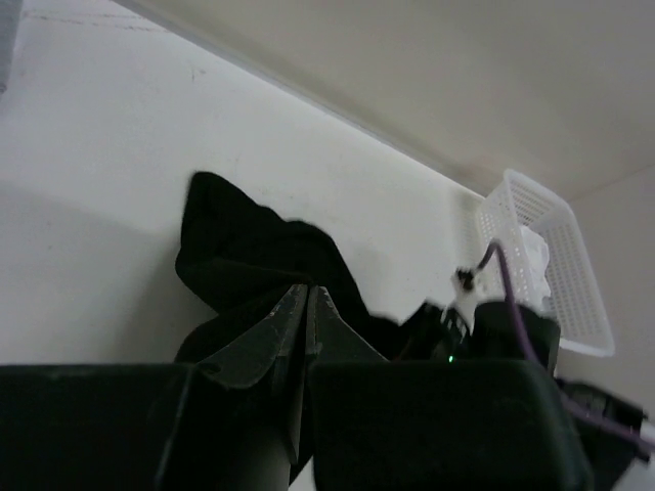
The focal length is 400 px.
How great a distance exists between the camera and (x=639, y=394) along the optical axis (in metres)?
0.73

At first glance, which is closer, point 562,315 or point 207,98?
point 207,98

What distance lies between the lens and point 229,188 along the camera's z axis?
514mm

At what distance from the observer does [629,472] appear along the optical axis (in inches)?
12.10

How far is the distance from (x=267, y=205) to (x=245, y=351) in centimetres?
47.4

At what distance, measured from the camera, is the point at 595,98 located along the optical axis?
0.67 metres

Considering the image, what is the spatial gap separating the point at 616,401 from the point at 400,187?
469 mm

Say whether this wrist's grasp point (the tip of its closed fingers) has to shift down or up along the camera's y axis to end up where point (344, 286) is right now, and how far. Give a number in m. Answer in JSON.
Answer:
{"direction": "down", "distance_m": 0.031}

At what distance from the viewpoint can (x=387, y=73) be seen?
0.66 meters

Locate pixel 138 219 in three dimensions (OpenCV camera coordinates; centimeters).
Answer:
(-20.2, -3.5, 44.2)

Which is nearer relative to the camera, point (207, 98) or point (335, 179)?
point (207, 98)

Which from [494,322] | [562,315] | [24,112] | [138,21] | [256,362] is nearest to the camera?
[256,362]

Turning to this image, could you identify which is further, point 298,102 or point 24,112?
point 298,102

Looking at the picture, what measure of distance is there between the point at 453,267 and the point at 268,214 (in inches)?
15.09

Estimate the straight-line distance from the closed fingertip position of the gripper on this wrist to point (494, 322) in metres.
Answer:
0.26

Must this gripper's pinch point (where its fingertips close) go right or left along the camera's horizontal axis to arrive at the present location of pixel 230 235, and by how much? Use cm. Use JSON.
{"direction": "left", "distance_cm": 10.3}

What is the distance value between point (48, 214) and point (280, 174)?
0.29 m

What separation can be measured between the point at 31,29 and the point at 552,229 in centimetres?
99.6

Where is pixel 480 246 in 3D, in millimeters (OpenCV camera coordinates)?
(328, -11, 813)

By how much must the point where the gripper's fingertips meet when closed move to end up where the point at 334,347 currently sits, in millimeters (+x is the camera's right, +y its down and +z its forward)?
(8, 4, -64)

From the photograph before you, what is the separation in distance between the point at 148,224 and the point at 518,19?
22.51 inches

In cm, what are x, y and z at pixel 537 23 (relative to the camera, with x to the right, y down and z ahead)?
(31.0, -32.5, 56.2)

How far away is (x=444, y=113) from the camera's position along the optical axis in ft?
2.38

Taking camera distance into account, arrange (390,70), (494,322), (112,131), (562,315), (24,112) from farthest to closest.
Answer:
1. (562,315)
2. (390,70)
3. (112,131)
4. (24,112)
5. (494,322)

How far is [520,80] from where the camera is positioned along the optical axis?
2.134 feet

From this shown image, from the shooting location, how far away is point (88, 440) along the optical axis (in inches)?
1.16

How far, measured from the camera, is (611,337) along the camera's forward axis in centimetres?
75.5
